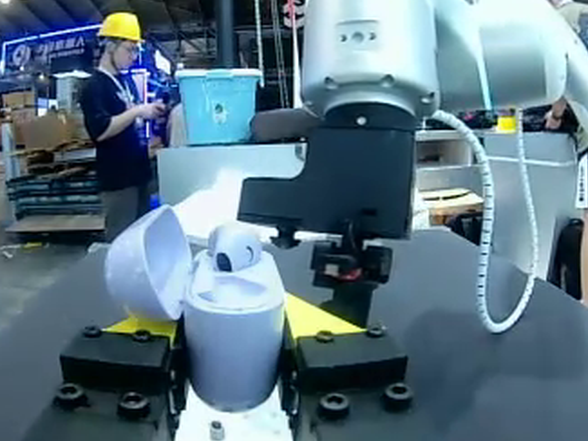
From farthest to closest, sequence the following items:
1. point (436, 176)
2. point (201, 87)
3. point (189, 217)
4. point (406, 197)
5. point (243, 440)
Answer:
point (436, 176) > point (201, 87) > point (189, 217) > point (243, 440) > point (406, 197)

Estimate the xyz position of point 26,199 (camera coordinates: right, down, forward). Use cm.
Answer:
(-222.1, -9.2, 262.7)

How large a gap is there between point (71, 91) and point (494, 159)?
458.8 cm

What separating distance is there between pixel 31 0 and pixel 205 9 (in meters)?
3.04

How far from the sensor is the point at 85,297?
44.5cm

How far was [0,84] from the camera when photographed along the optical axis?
14.419 ft

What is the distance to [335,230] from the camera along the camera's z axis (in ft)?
0.68

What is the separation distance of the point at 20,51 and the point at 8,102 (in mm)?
984

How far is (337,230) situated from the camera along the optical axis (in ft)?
0.68

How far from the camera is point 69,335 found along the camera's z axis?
348mm

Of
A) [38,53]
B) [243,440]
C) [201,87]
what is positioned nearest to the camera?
[243,440]

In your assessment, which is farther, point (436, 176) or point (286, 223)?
point (436, 176)

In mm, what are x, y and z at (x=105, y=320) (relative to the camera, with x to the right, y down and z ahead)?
(-210, 124, 392)

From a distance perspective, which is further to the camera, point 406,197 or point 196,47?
point 196,47

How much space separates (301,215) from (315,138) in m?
0.05

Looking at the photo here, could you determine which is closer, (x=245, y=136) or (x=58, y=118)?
(x=245, y=136)

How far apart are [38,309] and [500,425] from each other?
0.49 m

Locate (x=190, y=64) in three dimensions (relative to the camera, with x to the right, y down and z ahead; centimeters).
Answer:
(-152.8, -234.4, 523.5)

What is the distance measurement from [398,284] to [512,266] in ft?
0.62

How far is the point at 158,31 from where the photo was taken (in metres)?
5.13

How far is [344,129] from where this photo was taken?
217 mm

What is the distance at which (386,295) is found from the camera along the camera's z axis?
0.47 metres

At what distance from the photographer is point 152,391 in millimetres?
76
